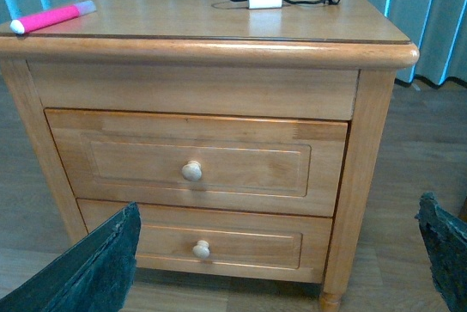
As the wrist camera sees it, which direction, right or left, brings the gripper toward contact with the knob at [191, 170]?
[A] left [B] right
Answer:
A
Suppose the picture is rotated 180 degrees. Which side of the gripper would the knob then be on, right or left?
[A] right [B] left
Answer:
A
